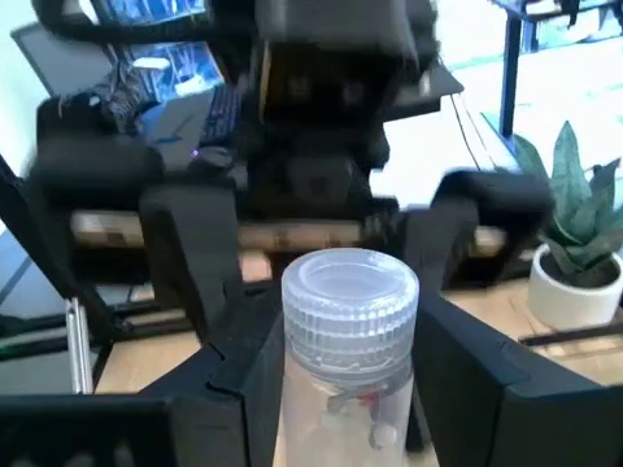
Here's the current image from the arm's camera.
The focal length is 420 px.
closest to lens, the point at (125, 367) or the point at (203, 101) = The point at (125, 367)
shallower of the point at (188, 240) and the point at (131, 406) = The point at (131, 406)
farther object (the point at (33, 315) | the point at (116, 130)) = The point at (116, 130)
